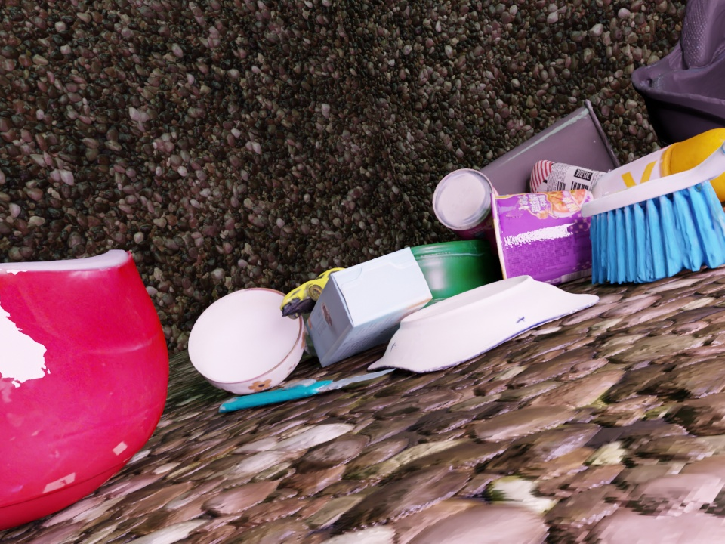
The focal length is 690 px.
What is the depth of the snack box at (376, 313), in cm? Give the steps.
Opposite edges: (308, 330), (427, 282)
True size ~ 11.8 cm
Size in pixels = sqrt((427 - 308)**2 + (330 - 282)**2) = 128 px
Depth = focal length * true size / size in pixels = 690 * 11.8 / 128 = 63.6 cm
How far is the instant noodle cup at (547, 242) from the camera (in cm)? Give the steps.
Opposite edges: (495, 236), (589, 236)
True size ~ 9.4 cm
Size in pixels = 589 - 495 = 94 px
Depth = focal length * true size / size in pixels = 690 * 9.4 / 94 = 69.0 cm
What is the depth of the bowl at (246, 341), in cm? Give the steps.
Opposite edges: (187, 341), (304, 341)
True size ~ 11.8 cm
Size in pixels = 304 - 187 = 117 px
Depth = focal length * true size / size in pixels = 690 * 11.8 / 117 = 69.6 cm
